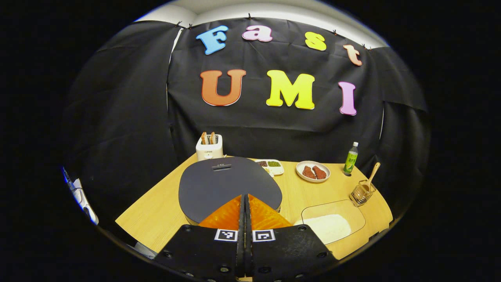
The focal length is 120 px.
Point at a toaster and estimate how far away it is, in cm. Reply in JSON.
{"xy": [209, 147], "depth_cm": 54.5}
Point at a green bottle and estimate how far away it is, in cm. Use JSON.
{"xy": [352, 153], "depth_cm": 53.2}
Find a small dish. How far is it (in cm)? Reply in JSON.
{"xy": [270, 163], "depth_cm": 70.2}
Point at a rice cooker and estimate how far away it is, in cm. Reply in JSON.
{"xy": [229, 182], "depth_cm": 22.1}
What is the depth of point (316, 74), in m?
0.699
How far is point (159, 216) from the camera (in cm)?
26.5
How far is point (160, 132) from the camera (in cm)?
75.5
